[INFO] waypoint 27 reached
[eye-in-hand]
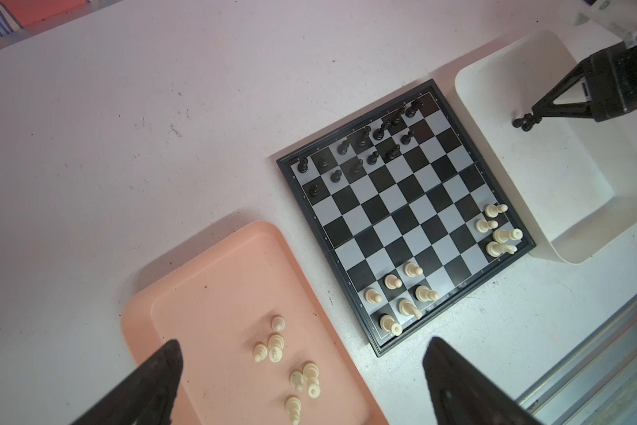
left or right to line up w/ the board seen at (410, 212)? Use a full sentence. With the gripper as reference, the board seen at (410, 212) sits to the right.
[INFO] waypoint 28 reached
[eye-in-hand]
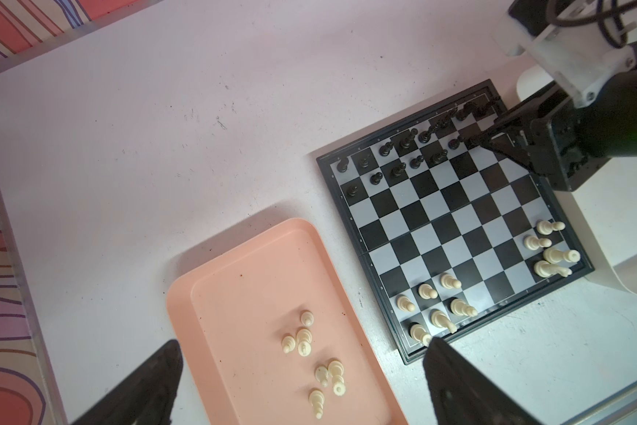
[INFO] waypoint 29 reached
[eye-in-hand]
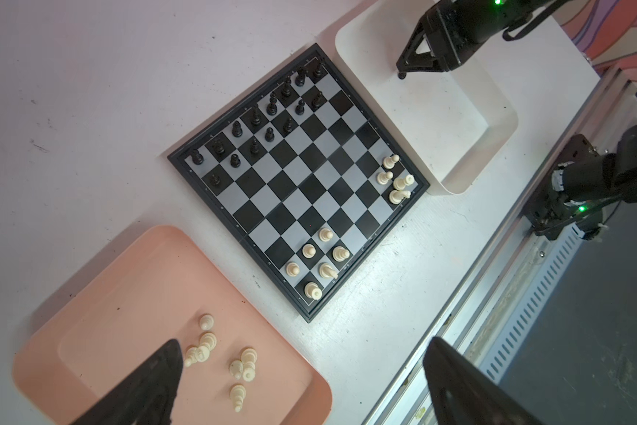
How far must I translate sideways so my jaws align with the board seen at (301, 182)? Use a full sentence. I need to move sideways to line up with the board seen at (301, 182), and the move is 0.005 meters right.
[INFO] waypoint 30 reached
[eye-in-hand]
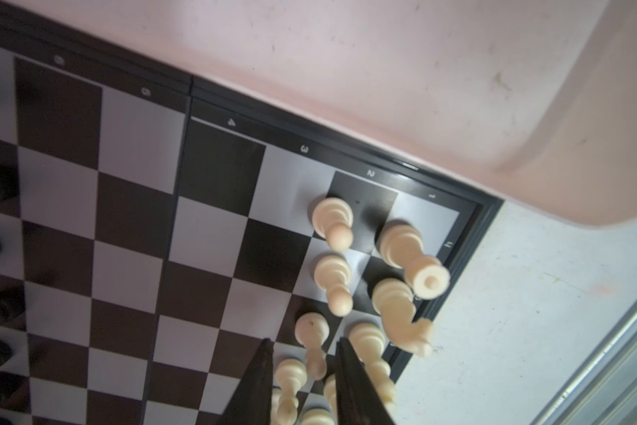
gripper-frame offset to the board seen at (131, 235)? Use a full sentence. The fingertips will meet the board seen at (131, 235) after a gripper-frame move of 0.068 meters left, 0.037 meters up and 0.025 meters forward.
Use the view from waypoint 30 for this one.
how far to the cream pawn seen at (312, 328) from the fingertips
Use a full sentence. The straight-line distance between the gripper tips and the cream pawn seen at (312, 328) is 0.018 meters.
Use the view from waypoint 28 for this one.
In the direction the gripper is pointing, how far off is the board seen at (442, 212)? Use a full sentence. Depth-wise, along the approach, the board seen at (442, 212) lies in front of the fingers by 0.205 meters.
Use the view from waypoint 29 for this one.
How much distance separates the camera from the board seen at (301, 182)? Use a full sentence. The depth of the board seen at (301, 182) is 0.314 meters.
